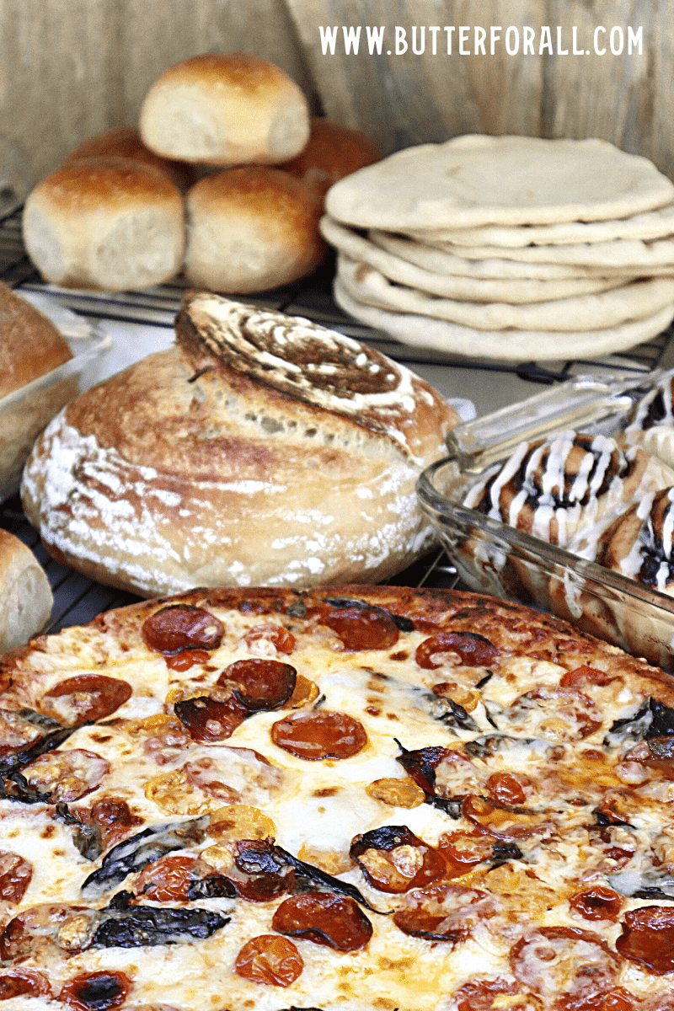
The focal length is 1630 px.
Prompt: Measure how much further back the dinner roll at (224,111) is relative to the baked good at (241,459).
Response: 9.7 inches.

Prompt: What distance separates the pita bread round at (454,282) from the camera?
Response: 37.3 inches.

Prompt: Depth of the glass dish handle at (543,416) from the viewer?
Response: 32.4 inches.

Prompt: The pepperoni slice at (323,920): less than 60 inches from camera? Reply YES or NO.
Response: YES.

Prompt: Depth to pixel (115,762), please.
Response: 25.6 inches.

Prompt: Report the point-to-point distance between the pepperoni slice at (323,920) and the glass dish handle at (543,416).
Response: 12.6 inches.

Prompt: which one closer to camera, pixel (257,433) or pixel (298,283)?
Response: Pixel (257,433).

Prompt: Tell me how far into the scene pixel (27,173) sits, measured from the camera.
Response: 45.4 inches.

